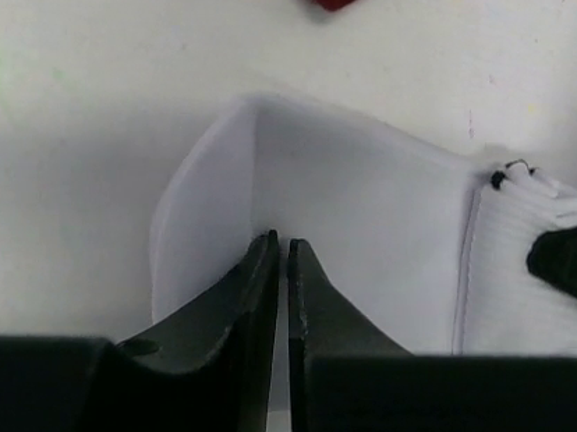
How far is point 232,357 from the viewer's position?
0.073 metres

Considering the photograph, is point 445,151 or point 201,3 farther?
point 445,151

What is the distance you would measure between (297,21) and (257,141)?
0.118 ft

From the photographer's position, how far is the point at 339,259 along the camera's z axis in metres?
0.166

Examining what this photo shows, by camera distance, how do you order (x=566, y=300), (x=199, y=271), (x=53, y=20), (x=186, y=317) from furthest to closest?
(x=566, y=300) > (x=199, y=271) > (x=53, y=20) > (x=186, y=317)

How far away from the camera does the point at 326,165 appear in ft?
0.523

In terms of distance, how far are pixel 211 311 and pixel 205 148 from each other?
0.060m

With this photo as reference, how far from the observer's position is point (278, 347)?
78mm

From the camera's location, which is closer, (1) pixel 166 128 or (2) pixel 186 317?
(2) pixel 186 317

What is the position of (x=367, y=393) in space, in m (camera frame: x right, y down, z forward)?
(0.005, 0.010, 0.033)

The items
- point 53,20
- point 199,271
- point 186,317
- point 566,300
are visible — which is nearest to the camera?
point 186,317

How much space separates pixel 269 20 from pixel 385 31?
0.130ft

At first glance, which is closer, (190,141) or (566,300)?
(190,141)

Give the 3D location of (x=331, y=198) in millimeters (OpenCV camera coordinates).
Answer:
(13, -5, 162)

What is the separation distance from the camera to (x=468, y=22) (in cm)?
18.0

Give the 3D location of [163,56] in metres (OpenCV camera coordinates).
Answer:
(-0.031, -0.040, 0.134)

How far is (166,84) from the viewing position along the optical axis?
136 mm

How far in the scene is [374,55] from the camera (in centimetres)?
16.4

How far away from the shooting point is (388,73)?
16.7 centimetres

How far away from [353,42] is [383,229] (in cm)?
5.8

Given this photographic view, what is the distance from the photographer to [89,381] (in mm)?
33

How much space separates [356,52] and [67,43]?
81mm

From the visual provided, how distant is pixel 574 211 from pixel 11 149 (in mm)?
158
